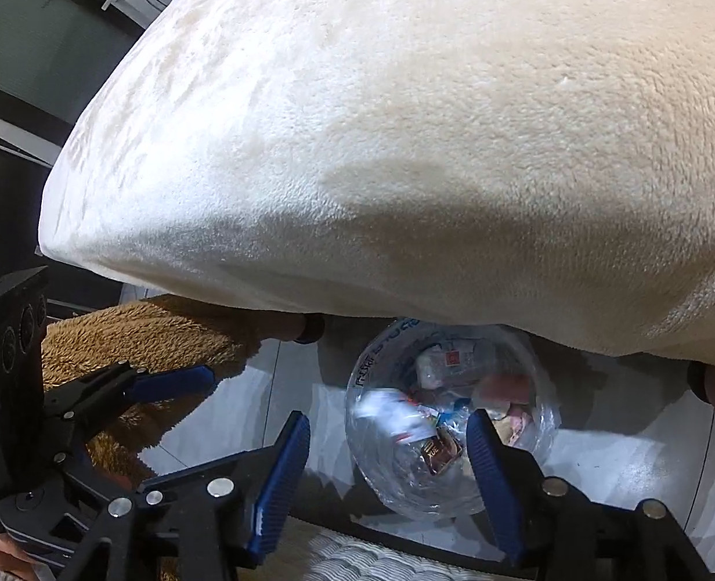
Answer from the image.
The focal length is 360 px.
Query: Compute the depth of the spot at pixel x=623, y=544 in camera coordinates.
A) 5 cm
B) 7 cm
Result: A
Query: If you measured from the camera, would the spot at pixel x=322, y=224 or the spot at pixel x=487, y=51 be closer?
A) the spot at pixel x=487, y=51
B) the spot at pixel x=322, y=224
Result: A
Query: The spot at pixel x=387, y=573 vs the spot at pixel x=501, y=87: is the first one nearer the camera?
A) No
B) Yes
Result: A
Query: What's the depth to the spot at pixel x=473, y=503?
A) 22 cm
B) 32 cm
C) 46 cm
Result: B
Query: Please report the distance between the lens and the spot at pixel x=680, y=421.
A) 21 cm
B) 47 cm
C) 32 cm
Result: C
